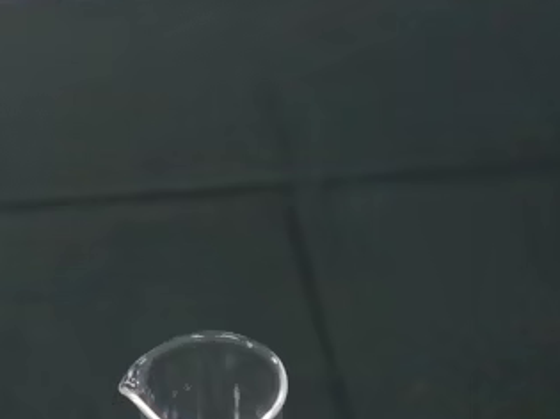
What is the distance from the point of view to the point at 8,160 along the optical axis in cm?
76.6

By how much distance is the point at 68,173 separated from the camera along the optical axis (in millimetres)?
756

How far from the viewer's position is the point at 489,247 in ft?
2.297

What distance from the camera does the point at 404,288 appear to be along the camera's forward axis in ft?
2.190

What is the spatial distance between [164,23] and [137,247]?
29.9cm

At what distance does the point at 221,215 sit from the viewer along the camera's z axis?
721 mm

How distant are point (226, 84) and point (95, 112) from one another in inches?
4.19

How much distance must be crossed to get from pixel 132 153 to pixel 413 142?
0.657ft

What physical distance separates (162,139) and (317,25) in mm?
204

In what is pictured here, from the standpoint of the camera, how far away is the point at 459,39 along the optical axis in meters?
0.910

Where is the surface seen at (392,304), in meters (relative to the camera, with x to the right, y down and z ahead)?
(0.067, 0.057, 0.655)

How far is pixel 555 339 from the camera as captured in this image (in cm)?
63.4

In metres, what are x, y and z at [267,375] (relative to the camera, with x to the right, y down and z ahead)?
(-0.005, 0.076, 0.491)

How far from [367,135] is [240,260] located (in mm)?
165

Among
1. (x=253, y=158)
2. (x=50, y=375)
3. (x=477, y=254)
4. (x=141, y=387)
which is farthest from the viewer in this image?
(x=253, y=158)

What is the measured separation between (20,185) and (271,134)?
18.5 centimetres

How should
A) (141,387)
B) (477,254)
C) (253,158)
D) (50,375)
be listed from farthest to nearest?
(253,158) → (477,254) → (50,375) → (141,387)

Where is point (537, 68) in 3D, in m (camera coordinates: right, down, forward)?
(0.196, -0.107, 0.875)

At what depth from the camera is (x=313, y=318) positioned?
25.34 inches

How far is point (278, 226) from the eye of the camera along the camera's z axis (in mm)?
714

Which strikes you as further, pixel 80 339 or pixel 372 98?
pixel 372 98

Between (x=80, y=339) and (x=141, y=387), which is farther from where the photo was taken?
(x=80, y=339)

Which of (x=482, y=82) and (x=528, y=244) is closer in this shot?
(x=528, y=244)
